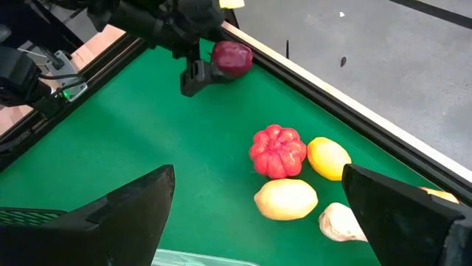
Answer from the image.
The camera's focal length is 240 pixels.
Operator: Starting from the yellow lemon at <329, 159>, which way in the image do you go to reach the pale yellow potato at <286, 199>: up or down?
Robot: down
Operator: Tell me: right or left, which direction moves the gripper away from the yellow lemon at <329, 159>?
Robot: left
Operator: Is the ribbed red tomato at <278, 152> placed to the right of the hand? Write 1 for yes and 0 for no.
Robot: 1
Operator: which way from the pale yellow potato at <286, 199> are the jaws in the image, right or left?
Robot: left
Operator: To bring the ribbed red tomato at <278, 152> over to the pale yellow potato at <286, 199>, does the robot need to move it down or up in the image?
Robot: down
